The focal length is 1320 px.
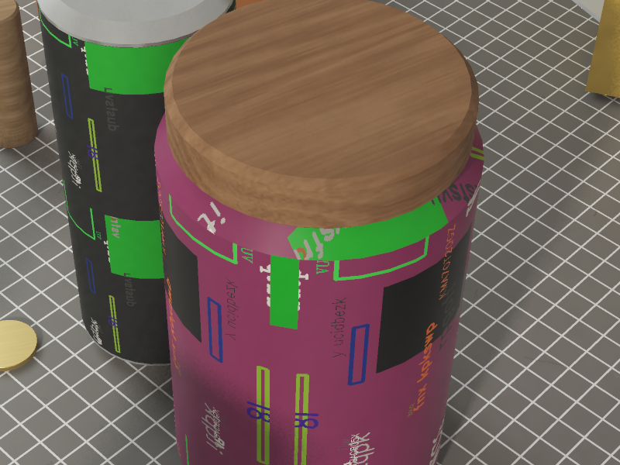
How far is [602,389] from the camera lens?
1.394 ft

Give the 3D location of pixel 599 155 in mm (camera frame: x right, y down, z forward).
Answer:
(112, -30, 508)

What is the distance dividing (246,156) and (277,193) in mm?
11

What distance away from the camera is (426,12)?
57.4cm

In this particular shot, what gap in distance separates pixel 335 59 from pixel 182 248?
0.059 m

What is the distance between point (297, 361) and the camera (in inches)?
12.63

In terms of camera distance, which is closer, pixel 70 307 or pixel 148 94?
pixel 148 94

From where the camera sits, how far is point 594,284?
458mm

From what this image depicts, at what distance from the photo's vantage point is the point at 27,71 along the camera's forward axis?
48.7 cm

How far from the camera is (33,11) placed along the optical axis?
22.36 inches

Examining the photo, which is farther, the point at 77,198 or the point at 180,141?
the point at 77,198

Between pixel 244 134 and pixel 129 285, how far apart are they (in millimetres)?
115

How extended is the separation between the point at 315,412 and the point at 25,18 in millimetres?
294

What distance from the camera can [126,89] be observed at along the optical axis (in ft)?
1.130

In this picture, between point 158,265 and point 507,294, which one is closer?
point 158,265

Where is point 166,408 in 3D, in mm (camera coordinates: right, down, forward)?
(-45, 55, 415)

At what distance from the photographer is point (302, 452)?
34.6cm

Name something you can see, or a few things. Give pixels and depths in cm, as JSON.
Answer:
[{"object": "jar", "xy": [315, 232], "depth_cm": 29.6}]
